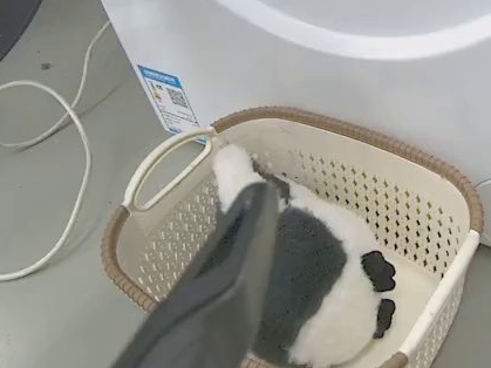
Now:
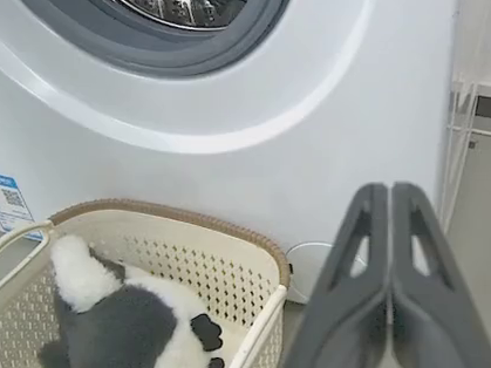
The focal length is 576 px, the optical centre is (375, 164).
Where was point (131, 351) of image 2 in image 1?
[295, 286]
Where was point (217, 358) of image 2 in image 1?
[387, 299]
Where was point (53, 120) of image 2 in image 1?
[216, 13]
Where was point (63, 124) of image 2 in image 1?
[227, 19]
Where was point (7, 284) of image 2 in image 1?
[169, 193]
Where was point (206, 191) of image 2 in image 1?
[384, 106]
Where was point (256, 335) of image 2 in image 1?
[444, 295]
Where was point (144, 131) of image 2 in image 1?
[316, 30]
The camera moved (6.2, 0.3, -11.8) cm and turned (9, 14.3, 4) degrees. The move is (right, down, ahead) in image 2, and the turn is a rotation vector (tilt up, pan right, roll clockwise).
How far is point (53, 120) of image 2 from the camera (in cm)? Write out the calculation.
Match in image 1: (216, 13)
Lens distortion: small
Without the rotation = (216, 13) rotated by (-9, -14.3, -4) degrees = (45, 113)
Shift in x = 45 − 53 = -8 px, too small to triangulate
Estimated depth ≈ 62.2 cm
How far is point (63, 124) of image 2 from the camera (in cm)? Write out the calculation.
Match in image 1: (227, 19)
Lens distortion: small
Without the rotation = (227, 19) rotated by (-9, -14.3, -4) degrees = (58, 119)
Shift in x = 58 − 63 = -5 px, too small to triangulate
Estimated depth ≈ 62.1 cm
